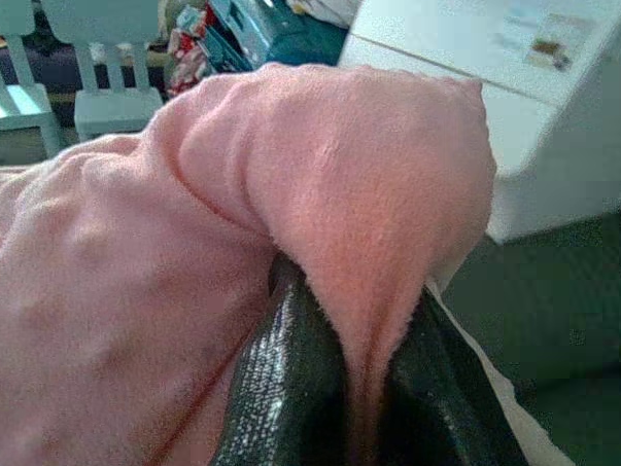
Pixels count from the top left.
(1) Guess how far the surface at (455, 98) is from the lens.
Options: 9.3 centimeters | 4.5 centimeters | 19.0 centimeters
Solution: 9.3 centimeters
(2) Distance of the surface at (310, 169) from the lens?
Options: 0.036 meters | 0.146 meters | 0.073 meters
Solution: 0.073 meters
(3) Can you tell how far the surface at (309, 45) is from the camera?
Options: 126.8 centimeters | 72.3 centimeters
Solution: 72.3 centimeters
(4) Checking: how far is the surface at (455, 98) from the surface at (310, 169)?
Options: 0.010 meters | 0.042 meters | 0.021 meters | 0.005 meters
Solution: 0.042 meters
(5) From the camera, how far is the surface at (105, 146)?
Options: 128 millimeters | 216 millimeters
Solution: 128 millimeters
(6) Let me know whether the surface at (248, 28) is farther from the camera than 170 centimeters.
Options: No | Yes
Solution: No
